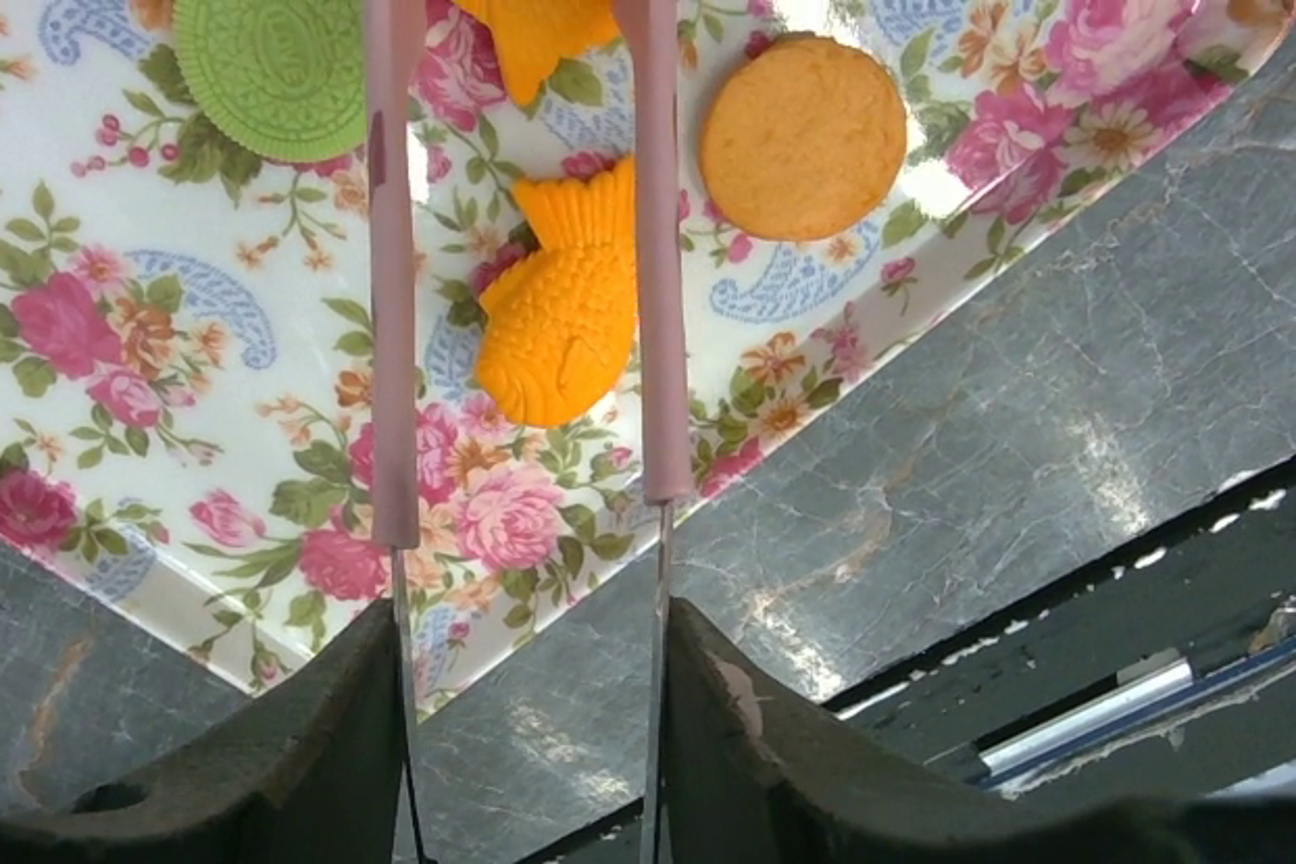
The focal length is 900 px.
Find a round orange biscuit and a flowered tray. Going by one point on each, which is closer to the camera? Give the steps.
Round orange biscuit: at (803, 130), depth ≈ 18.7 cm
Flowered tray: at (30, 286), depth ≈ 20.9 cm
Comparison: 18.7 < 20.9
Answer: round orange biscuit
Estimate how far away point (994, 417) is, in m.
0.236
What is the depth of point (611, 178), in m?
0.191
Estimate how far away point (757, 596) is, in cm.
26.7
